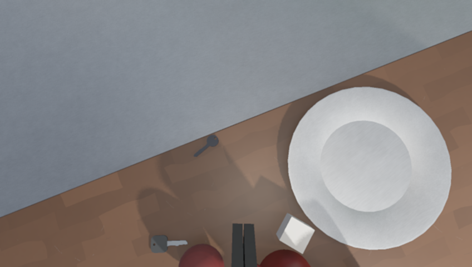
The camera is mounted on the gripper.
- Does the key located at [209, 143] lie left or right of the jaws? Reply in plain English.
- I'm going with left.
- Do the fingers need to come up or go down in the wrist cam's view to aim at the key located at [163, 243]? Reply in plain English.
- It's down.
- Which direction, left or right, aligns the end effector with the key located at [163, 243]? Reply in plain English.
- The key located at [163, 243]? left.
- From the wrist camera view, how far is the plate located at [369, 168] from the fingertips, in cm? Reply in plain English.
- Approximately 37.7 cm.
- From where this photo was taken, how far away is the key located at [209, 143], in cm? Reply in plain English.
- 45.4 cm.
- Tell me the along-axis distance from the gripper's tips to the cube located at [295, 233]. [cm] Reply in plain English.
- Around 20.1 cm to go.
